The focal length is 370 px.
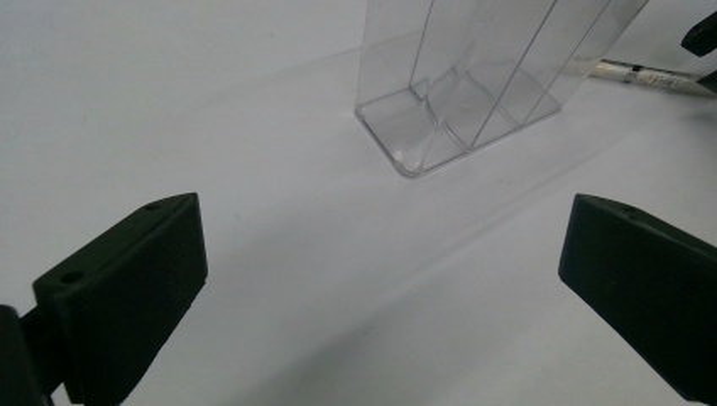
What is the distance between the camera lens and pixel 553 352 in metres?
0.156

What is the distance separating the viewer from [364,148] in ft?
0.667

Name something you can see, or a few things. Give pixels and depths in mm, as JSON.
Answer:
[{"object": "organizer", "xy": [472, 76], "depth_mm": 144}]

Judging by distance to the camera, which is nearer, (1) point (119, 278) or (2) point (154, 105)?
(1) point (119, 278)

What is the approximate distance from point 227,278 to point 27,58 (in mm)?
187

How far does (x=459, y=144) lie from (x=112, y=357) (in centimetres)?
17.2

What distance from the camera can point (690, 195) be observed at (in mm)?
211

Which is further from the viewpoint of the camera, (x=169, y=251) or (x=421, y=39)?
(x=421, y=39)

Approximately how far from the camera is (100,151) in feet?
0.605

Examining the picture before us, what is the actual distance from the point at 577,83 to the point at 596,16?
0.206ft

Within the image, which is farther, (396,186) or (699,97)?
(699,97)

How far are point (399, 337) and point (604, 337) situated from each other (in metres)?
0.093

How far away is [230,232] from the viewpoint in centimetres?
16.9

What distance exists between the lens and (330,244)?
0.172 m

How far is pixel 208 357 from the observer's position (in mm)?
142

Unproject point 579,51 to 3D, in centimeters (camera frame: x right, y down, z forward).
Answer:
(10.9, -7.5, 17.9)

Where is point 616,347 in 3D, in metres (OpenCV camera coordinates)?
(0.113, 0.064, 0.160)

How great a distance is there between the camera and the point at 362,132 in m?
0.209
